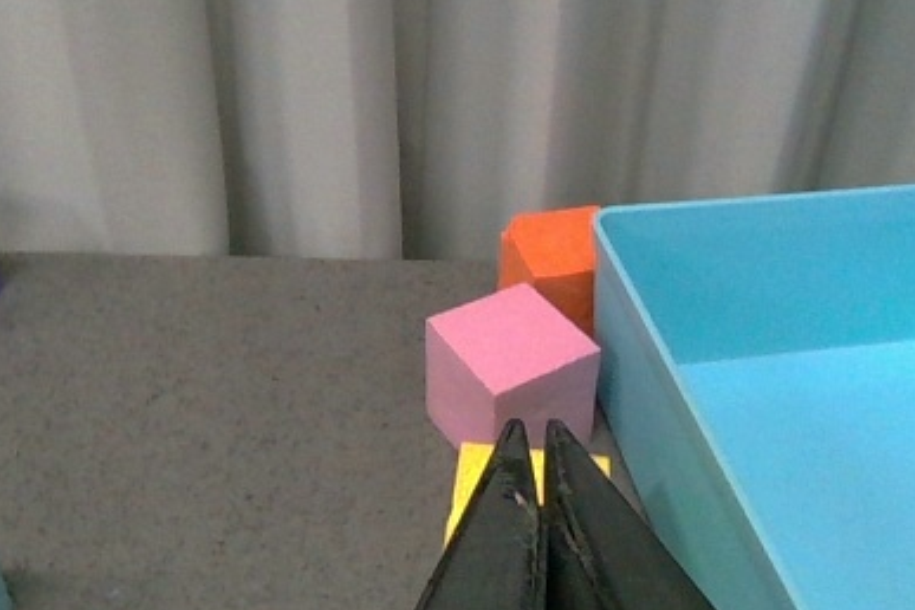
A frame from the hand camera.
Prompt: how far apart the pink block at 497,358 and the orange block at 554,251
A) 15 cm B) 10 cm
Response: B) 10 cm

